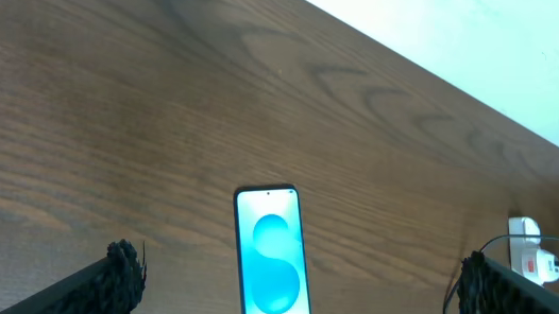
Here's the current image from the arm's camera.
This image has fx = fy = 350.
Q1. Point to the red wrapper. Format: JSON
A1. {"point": null}

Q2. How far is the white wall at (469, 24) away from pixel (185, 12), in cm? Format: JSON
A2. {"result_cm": 38.4}

